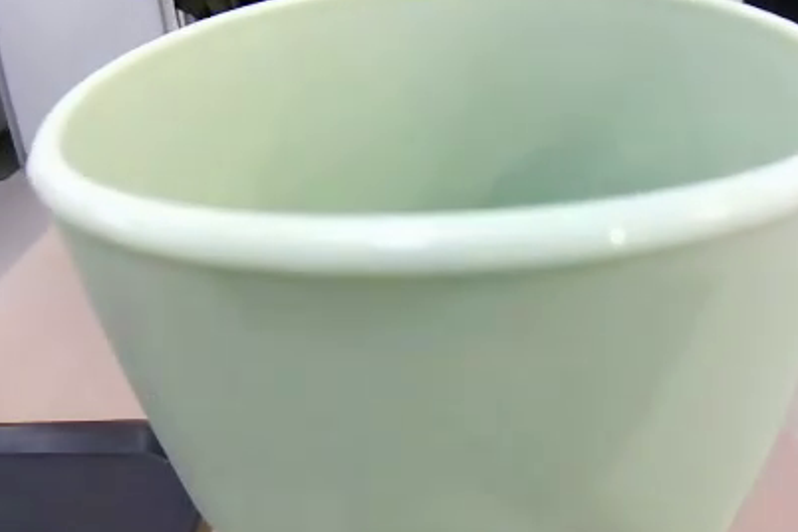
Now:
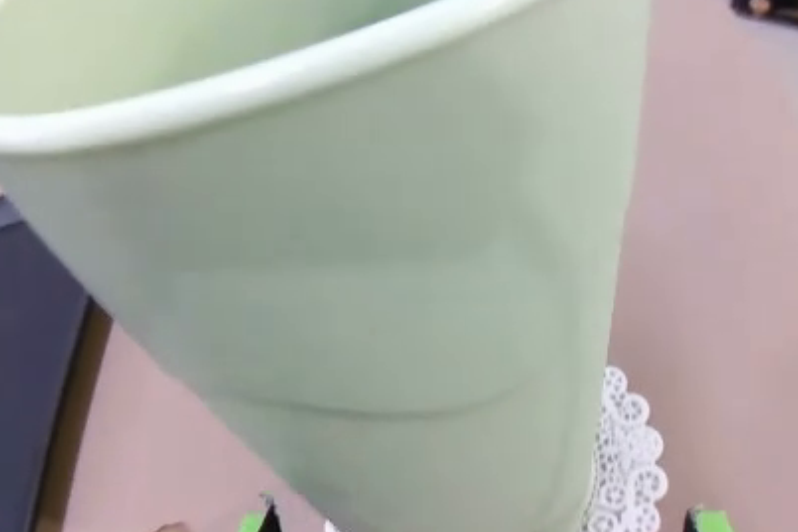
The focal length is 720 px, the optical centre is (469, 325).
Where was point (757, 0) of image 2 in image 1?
hidden
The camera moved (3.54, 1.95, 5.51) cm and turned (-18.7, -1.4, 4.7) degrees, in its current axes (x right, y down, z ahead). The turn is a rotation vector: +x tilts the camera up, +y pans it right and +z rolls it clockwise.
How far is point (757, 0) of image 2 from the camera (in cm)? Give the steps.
Match in image 1: hidden, so can't triangulate
Estimated depth ≈ 180.6 cm
